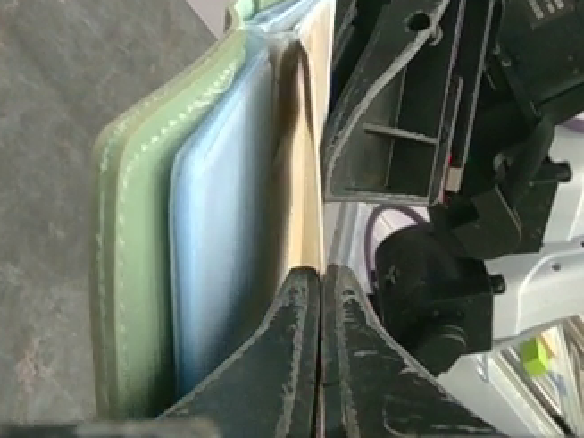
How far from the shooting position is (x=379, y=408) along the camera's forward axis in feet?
0.27

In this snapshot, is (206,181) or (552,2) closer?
(206,181)

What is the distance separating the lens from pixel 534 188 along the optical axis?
1.303 feet

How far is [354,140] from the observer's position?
0.783ft

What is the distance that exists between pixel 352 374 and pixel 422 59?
206 mm

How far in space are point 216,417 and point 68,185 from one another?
385 mm

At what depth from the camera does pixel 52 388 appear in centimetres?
36.6

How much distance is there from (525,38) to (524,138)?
2.12 inches

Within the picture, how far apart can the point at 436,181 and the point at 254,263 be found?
162 millimetres

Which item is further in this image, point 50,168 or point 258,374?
point 50,168

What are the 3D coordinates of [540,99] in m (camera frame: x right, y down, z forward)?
(0.118, -0.057, 0.360)

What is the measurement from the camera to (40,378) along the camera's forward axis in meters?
0.36

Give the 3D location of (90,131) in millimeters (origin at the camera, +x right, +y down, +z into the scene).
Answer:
(-125, -55, 487)

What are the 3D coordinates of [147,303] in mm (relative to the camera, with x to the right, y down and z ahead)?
(-20, 11, 107)

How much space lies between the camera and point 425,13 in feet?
0.85

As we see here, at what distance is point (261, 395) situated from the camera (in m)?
0.09

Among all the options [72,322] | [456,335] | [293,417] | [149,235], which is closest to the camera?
[293,417]

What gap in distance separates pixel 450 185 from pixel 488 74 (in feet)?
0.30

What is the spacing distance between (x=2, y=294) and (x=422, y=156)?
0.21m

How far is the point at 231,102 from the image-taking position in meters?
0.12

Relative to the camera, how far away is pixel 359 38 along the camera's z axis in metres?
0.26

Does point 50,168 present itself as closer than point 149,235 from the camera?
No

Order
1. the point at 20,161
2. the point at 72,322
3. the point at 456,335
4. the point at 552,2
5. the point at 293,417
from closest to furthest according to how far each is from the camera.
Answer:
the point at 293,417 < the point at 552,2 < the point at 72,322 < the point at 20,161 < the point at 456,335
